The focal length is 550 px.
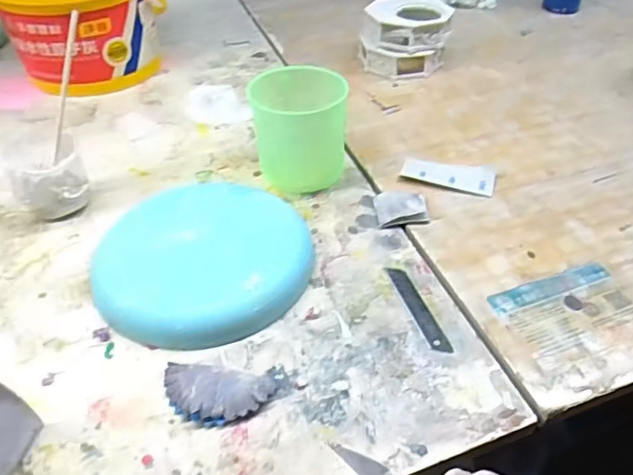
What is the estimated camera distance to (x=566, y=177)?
1.864 feet

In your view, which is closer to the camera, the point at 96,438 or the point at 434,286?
the point at 96,438

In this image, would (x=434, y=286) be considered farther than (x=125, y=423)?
Yes

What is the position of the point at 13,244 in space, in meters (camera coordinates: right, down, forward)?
(-0.279, 0.007, 0.525)

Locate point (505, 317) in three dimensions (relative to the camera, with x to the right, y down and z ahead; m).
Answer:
(0.153, 0.065, 0.436)

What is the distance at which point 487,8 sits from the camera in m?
0.938

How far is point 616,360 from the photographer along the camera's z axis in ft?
1.316

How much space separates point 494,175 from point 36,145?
45.2 centimetres

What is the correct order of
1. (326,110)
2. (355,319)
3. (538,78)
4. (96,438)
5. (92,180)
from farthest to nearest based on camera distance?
(538,78)
(92,180)
(326,110)
(355,319)
(96,438)

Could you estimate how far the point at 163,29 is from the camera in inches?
34.71

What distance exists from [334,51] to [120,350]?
1.827ft

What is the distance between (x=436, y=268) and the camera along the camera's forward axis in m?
0.480

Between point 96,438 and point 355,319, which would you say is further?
point 355,319

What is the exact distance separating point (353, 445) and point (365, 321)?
0.351 ft

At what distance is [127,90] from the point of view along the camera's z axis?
29.36 inches

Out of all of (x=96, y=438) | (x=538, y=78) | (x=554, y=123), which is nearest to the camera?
(x=96, y=438)

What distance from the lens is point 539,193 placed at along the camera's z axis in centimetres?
55.5

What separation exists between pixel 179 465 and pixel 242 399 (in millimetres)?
56

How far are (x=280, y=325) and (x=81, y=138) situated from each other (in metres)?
0.370

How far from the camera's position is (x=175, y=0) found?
0.976m

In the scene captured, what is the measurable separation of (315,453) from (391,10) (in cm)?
59.8

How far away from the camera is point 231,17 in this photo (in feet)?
3.038

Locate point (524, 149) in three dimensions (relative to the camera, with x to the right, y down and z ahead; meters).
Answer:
(0.239, -0.101, 0.616)
